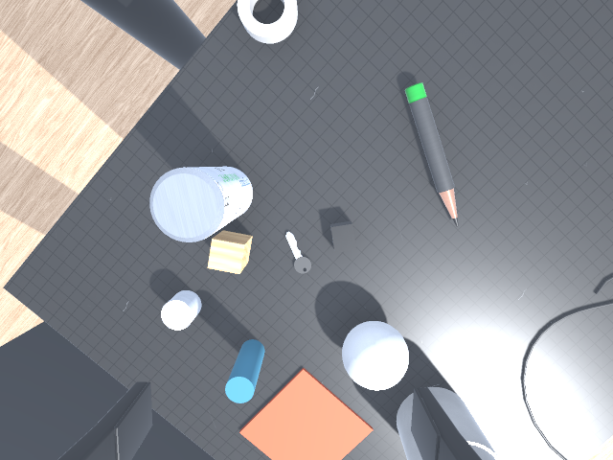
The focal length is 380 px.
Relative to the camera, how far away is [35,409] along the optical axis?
57.0cm

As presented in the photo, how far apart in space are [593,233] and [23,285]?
0.610m

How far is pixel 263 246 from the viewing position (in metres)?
0.407

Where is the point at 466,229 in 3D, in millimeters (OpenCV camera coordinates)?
(167, -1, 399)

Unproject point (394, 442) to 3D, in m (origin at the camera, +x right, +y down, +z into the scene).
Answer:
(0.101, 0.245, 0.443)

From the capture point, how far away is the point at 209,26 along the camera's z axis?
1.149m

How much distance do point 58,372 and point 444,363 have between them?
2.025 ft

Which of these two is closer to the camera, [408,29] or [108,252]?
[408,29]

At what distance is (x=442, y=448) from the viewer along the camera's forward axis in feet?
0.360

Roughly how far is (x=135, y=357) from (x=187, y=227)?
0.244 metres

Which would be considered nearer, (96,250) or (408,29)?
(408,29)

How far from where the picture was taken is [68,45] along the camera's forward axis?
116.7 cm

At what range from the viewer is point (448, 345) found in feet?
1.382

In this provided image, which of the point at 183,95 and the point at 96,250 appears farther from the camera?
the point at 96,250

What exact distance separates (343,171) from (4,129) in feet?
4.312

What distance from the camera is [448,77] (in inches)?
14.75

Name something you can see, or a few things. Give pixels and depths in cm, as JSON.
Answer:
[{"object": "cylinder", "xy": [245, 372], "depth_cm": 35.9}, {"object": "ball", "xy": [375, 356], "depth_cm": 35.7}, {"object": "tile", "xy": [306, 424], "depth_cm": 43.6}, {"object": "can", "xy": [198, 200], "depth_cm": 26.5}, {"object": "key", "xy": [300, 259], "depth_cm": 40.5}, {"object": "block", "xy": [229, 252], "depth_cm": 36.1}]

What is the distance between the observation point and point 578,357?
1.379 feet
